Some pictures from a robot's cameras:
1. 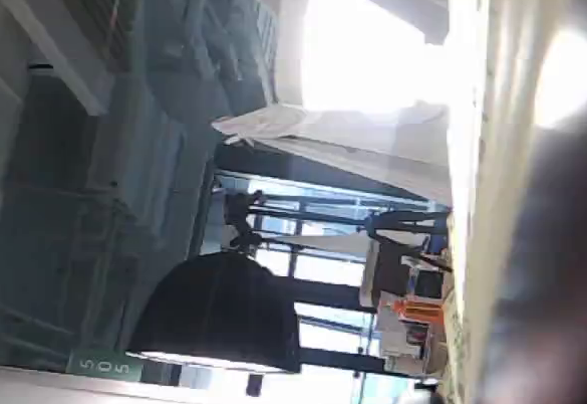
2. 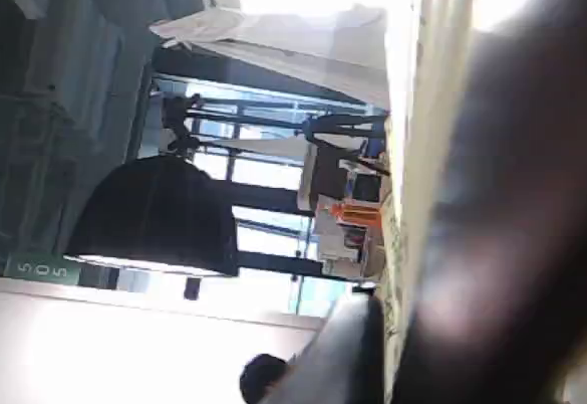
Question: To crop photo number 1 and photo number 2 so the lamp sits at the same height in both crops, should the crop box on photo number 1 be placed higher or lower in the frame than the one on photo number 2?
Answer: Lower.

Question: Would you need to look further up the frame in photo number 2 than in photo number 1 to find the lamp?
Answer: Yes.

